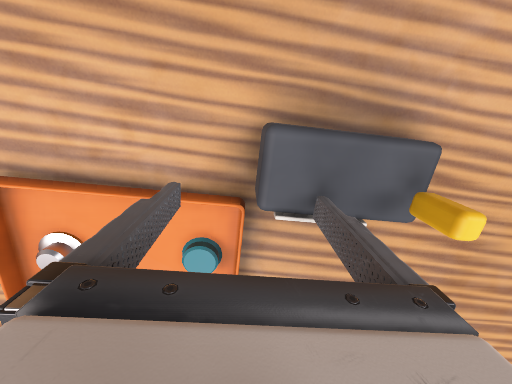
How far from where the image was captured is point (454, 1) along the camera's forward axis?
220 millimetres

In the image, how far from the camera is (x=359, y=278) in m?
0.128

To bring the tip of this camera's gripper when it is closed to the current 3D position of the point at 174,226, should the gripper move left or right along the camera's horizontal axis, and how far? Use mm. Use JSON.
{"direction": "left", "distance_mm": 102}

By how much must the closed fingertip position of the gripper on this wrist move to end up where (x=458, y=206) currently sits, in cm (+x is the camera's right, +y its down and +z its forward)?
(16.1, 0.2, -4.2)

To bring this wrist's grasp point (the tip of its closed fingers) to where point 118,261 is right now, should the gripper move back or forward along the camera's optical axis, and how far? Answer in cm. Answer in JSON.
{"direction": "back", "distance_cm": 10.5}

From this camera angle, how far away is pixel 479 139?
27.0 centimetres

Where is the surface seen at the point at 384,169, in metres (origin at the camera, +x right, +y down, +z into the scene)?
(0.127, -0.022, 0.214)

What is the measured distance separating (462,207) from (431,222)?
2.3cm

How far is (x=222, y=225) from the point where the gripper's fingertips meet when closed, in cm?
9.7

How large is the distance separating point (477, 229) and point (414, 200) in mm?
48

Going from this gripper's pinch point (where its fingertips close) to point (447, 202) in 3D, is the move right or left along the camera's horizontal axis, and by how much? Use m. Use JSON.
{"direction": "right", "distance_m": 0.159}

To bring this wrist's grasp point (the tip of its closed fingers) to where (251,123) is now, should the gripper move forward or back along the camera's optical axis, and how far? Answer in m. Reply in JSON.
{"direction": "forward", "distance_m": 0.043}

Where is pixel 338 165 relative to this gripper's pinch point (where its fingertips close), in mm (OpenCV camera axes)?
(87, -34, 3)

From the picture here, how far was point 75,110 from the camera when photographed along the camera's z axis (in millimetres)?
238

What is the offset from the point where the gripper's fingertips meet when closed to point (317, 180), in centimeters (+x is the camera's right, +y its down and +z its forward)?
(6.8, -2.0, 0.7)

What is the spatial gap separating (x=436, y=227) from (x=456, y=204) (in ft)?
0.075

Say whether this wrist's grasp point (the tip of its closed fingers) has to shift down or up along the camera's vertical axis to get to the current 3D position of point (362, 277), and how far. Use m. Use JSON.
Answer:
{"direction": "down", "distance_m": 0.040}

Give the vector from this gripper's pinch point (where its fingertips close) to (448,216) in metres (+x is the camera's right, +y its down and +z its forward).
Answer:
(0.153, 0.010, -0.043)

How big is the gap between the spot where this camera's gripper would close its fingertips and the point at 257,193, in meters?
0.022

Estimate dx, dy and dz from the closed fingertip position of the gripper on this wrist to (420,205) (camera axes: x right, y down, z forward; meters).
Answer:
(0.152, 0.003, -0.017)
